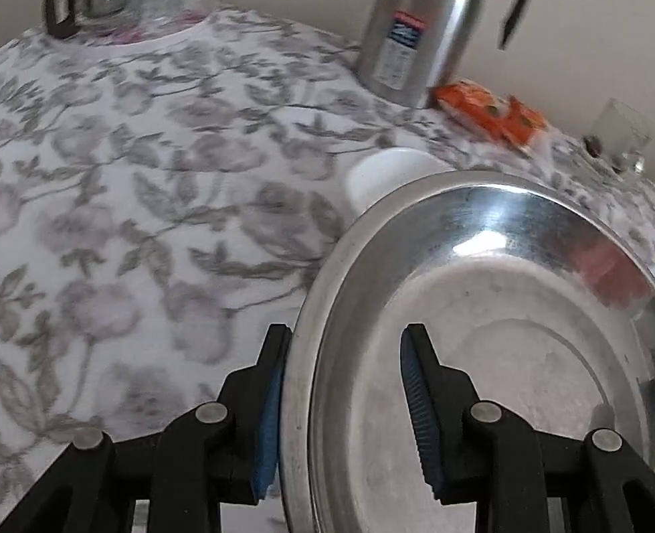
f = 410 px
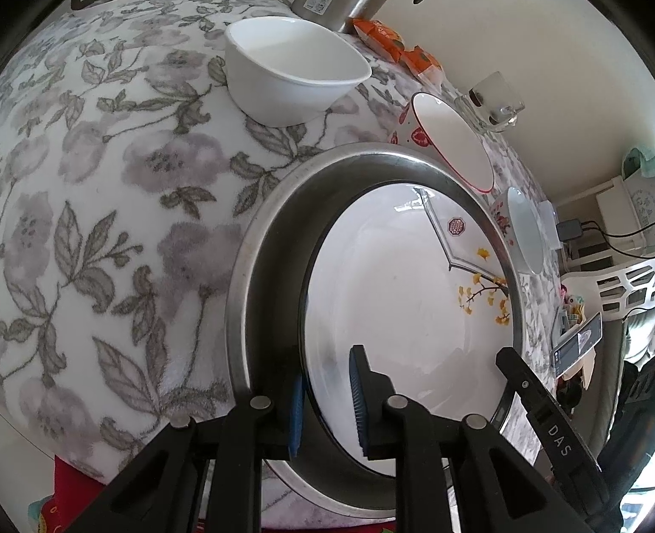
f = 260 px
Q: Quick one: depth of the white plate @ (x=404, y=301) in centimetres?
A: 16.5 centimetres
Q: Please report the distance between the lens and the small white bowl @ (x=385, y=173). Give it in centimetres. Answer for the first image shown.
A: 33.4 centimetres
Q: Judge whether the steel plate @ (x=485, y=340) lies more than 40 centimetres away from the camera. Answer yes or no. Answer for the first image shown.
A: no
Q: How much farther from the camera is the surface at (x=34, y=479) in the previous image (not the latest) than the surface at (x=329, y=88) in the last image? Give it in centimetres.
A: 3.8 centimetres
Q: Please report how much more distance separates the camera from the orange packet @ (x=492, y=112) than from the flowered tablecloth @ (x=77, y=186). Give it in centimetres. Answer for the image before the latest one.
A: 15.2 centimetres
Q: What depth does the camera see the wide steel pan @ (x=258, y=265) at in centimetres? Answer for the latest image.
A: 10.1 centimetres
